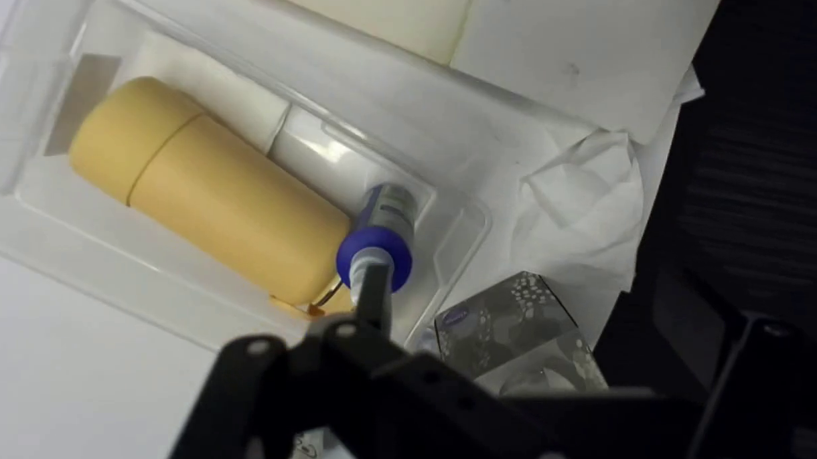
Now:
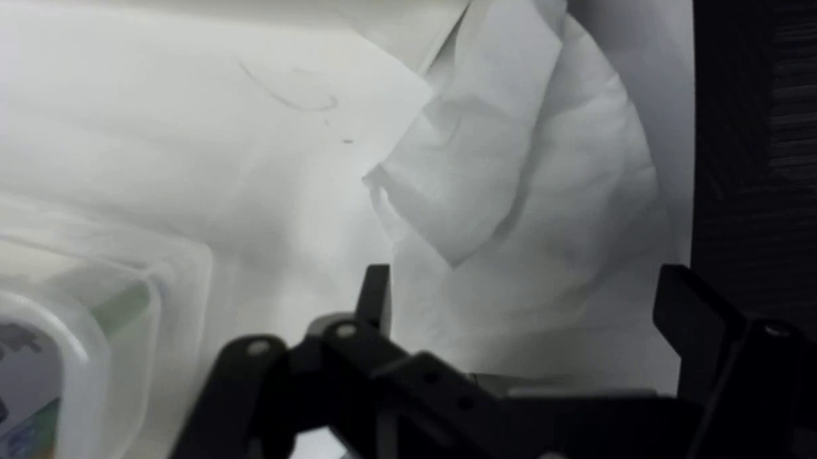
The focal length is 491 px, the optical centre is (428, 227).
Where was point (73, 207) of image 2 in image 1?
[387, 157]
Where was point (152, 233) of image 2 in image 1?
[418, 178]
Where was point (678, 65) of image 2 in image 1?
[657, 171]
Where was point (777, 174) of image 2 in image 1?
[681, 228]
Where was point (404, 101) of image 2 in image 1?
[547, 153]
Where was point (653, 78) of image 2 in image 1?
[647, 173]
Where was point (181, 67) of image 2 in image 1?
[460, 111]
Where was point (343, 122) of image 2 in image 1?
[519, 154]
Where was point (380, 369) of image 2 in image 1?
on the gripper
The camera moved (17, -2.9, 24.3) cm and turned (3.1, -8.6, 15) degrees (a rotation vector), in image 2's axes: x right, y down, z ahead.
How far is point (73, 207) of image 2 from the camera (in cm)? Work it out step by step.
Same point in image 1: (387, 157)
Lens distortion: small
Corrected for the turn = (387, 157) rotated by (-3.1, 8.6, -15) degrees = (447, 187)
Shift in x = 447 - 73 = 374 px
Pixels from centre = 447 - 428 = 19 px
Depth = (focal length * move right - pixels from centre * move ahead) / shift = (491 * 17 - 19 * 24.3) / 374 = (8347 - 461.7) / 374 = 7885.3 / 374 = 21.1 cm
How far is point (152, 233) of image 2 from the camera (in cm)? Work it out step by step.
Same point in image 1: (418, 178)
Lens distortion: small
Corrected for the turn = (418, 178) rotated by (-3.1, 8.6, -15) degrees = (482, 199)
Shift in x = 482 - 152 = 330 px
Pixels from centre = 482 - 428 = 54 px
Depth = (focal length * move right - pixels from centre * move ahead) / shift = (491 * 17 - 54 * 24.3) / 330 = (8347 - 1312.2) / 330 = 7034.8 / 330 = 21.3 cm
